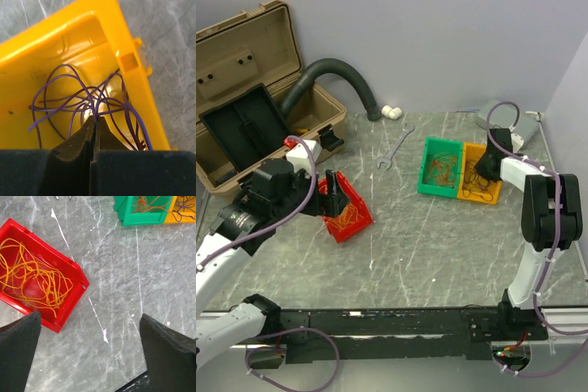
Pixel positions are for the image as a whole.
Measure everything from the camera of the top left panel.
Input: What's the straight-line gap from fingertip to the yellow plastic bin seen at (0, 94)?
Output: 7.6 cm
